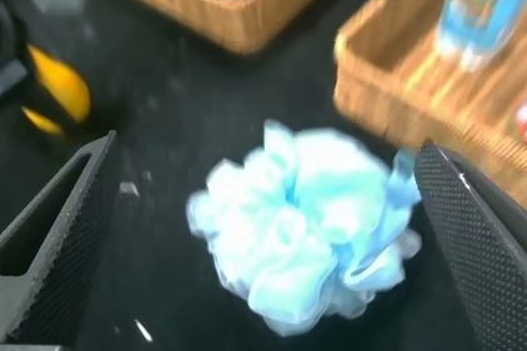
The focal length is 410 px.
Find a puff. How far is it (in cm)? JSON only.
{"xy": [310, 235], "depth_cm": 24.7}
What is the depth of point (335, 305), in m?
0.26
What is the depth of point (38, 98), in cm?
38.7
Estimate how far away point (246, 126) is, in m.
0.41
